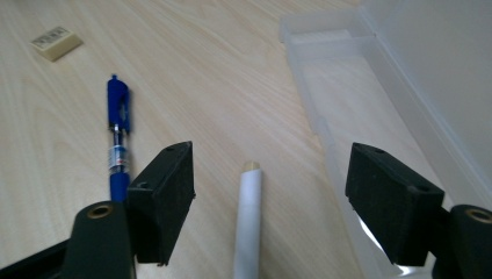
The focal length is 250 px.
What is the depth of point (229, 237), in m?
0.142
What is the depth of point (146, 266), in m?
0.125
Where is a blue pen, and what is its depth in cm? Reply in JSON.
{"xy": [118, 94], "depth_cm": 19.0}
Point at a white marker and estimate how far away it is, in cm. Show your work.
Location: (246, 255)
Opposite edges: (237, 219), (259, 221)
Size in pixels = sqrt((259 - 237)^2 + (221 - 219)^2) = 22 px
Actual size: about 1.2 cm
Depth = focal length * actual size / size in pixels = 250 * 1.2 / 22 = 13.6 cm
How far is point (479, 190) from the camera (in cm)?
15.0
